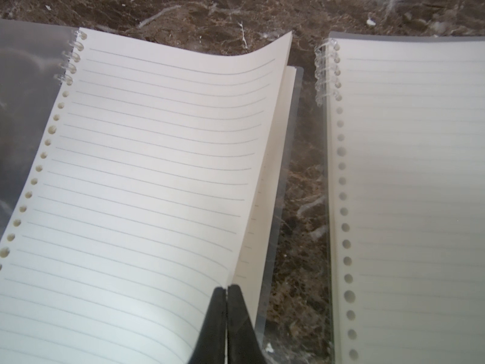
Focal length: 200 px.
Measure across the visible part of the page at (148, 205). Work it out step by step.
Actual size ≈ 16.7 cm
Opposite edges: (34, 160), (241, 243)
Size in the image = sqrt((241 - 34)^2 + (243 - 160)^2) = 223 px
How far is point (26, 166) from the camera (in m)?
0.156
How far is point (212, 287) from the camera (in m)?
0.132
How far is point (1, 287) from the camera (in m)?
0.134
